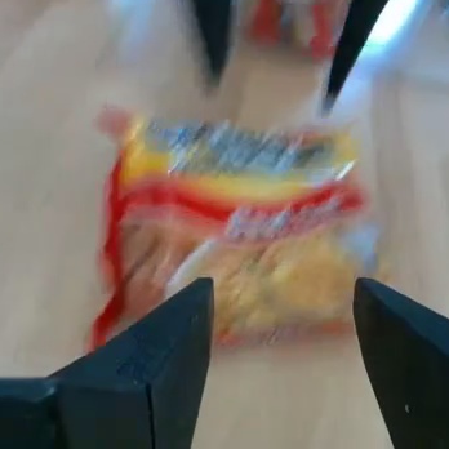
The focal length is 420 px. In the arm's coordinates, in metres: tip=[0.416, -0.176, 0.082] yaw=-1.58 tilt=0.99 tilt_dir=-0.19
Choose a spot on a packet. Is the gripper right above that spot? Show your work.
Packet: pixel (235, 203)
Where the gripper would land: (215, 378)
Error right in the image: about -0.002 m
Error up in the image: about 0.064 m
Image right, in the arm's axes = (cos(yaw), sin(yaw)) = (cos(-1.58), sin(-1.58)) = (-0.009, -1.000)
Image up, in the arm's axes = (-sin(yaw), cos(yaw)) = (1.000, -0.009)
Move = error right * image right + error up * image up = -0.002 * (-0.009, -1.000) + 0.064 * (1.000, -0.009) = (0.064, 0.001) m
New position = tip + move = (0.416, -0.176) + (0.064, 0.001) = (0.480, -0.175) m
Length of the move = sqrt(0.064^2 + 0.001^2) = 0.064 m
Lined up (within 0.02 m)? 0.064 >= 0.02, so no
